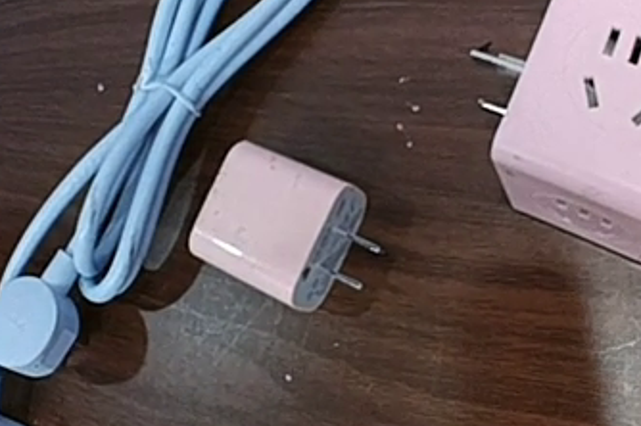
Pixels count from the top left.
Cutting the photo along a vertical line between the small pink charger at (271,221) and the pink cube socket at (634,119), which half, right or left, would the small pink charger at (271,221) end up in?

left

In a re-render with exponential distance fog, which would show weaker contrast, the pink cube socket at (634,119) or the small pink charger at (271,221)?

the small pink charger

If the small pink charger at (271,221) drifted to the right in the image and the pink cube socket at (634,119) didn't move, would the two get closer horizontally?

yes

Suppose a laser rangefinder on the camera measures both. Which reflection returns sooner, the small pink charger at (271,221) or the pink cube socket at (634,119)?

the pink cube socket

